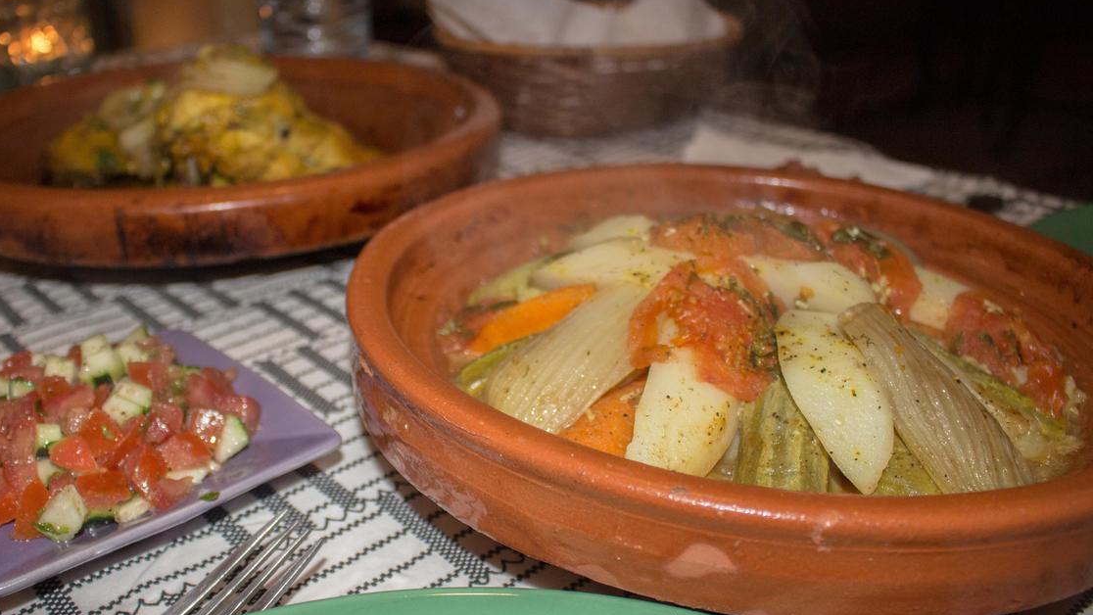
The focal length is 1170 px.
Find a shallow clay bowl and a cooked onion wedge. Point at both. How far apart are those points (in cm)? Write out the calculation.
Shallow clay bowl: at (198, 223), depth: about 51.5 cm
Cooked onion wedge: at (935, 408), depth: about 36.9 cm
Difference in the image plane: about 27.5 cm
Depth difference = 51.5 - 36.9 = 14.6 cm
Straight-line distance = sqrt(difference in the image plane^2 + depth difference^2) = sqrt(27.5^2 + 14.6^2) = 31.1 cm
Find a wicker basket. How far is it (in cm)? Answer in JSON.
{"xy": [594, 80], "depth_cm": 73.4}
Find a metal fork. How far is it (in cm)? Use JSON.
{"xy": [232, 586], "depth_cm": 36.4}
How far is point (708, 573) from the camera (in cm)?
32.3
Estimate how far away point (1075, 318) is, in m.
0.426
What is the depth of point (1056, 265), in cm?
43.4
